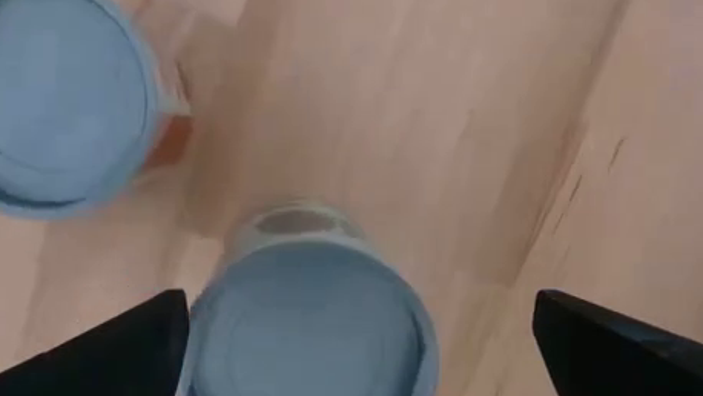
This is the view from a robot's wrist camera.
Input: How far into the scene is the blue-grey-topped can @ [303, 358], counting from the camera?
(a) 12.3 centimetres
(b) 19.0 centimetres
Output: a
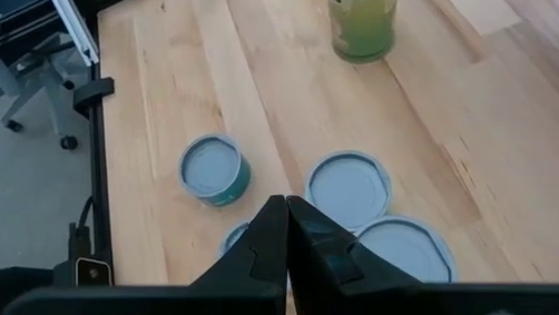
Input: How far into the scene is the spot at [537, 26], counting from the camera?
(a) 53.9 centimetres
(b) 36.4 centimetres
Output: b
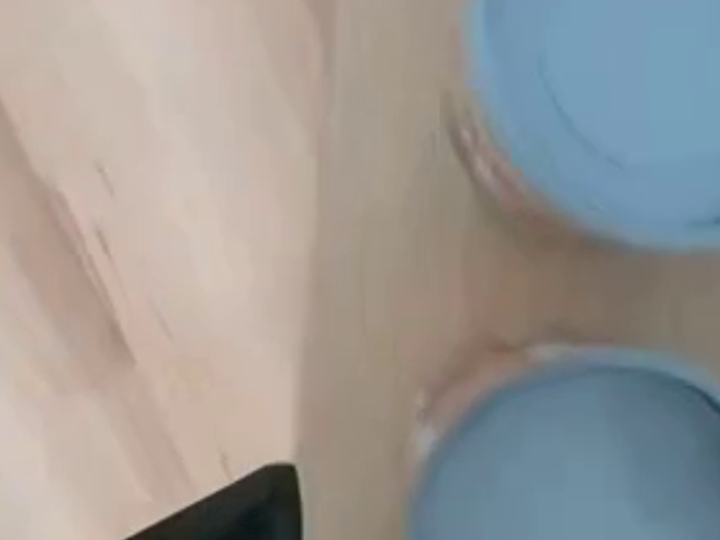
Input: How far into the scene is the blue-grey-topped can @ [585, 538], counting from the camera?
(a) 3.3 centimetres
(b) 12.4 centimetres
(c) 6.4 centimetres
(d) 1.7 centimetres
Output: b
